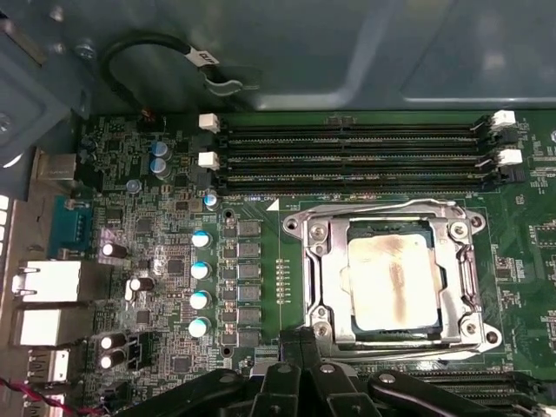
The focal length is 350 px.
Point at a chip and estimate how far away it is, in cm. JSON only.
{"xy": [248, 229], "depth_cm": 16.8}
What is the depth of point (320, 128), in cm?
18.2
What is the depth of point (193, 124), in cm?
18.6
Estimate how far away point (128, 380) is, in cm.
15.8
